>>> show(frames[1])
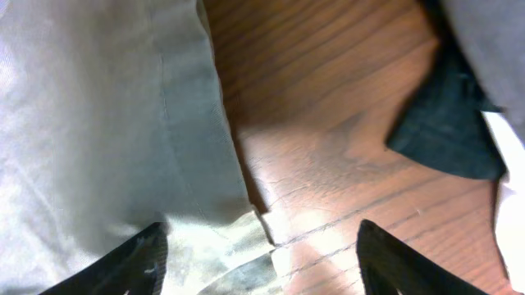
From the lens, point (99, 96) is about 120 mm away.
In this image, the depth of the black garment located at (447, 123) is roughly 142 mm.
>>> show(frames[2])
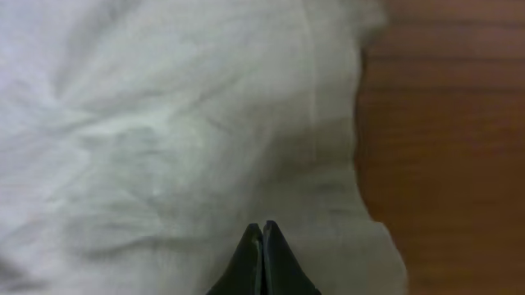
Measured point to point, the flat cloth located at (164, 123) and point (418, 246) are 135 mm apart.
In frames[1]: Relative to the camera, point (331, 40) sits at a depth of 127 mm.
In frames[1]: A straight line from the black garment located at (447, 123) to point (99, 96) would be 175 mm long.
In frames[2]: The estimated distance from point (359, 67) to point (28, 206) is 191 mm.
